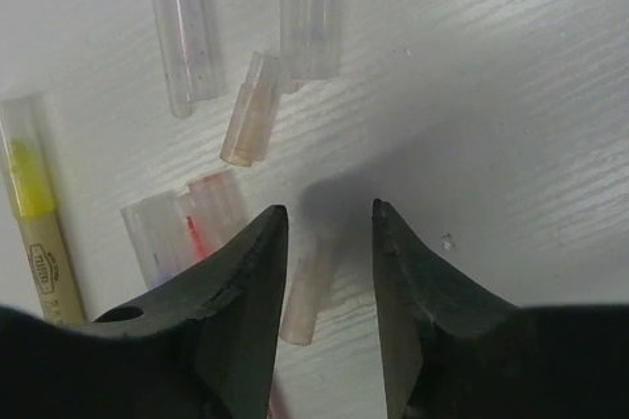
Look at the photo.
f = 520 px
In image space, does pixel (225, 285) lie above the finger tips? no
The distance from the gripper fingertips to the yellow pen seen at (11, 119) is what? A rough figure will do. 11 cm
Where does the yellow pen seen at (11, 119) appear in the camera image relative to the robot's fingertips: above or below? above
